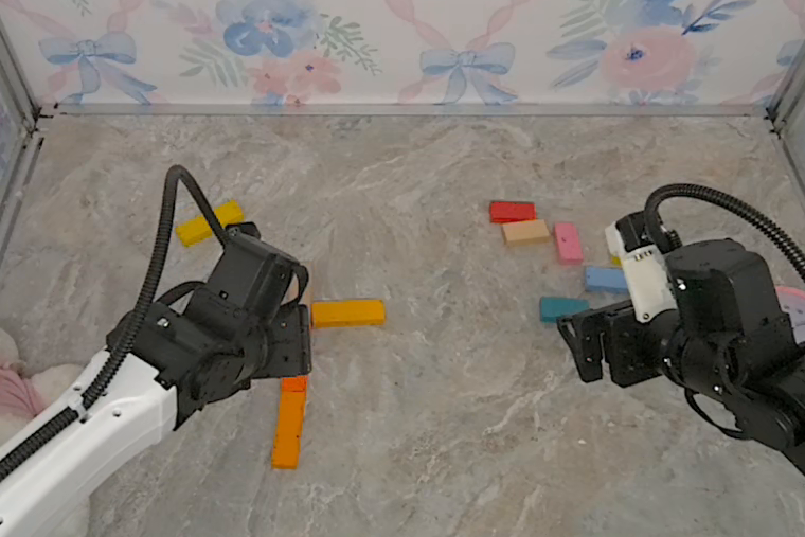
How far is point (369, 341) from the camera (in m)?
0.984
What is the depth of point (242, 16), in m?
1.131
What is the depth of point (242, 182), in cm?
113.9
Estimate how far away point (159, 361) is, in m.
0.557
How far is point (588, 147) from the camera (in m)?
1.182
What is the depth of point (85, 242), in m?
1.071
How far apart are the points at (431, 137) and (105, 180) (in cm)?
48.4
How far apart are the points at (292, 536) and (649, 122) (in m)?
0.798
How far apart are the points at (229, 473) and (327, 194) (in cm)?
40.9
